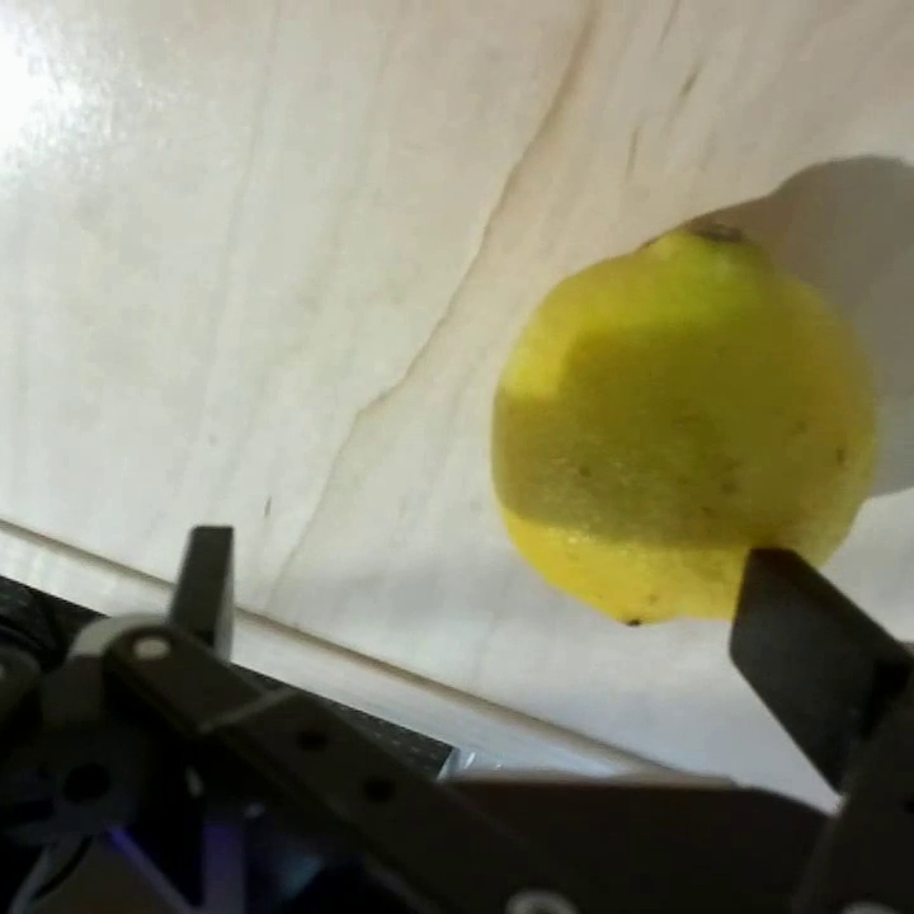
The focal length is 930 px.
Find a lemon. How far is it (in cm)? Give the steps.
Position in the image: (679, 419)
Edge pixels: (508, 530), (850, 329)
Apparent size = sqrt((850 - 508)^2 + (530 - 329)^2) = 397 px
Physical size: about 6.9 cm
Distance = focal length * physical size / apparent size = 930 * 6.9 / 397 = 16.2 cm
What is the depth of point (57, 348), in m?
0.24
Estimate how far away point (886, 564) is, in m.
0.23
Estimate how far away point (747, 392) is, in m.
0.15
